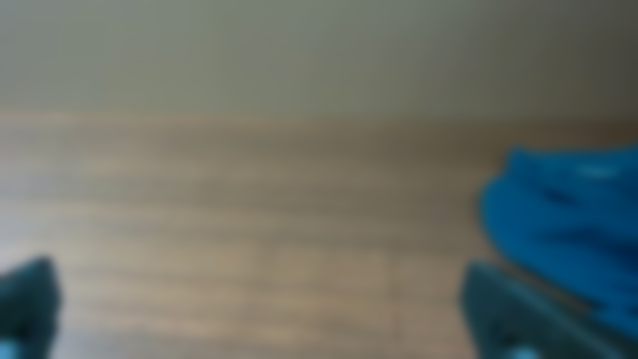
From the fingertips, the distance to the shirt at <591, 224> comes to 15.5 inches.
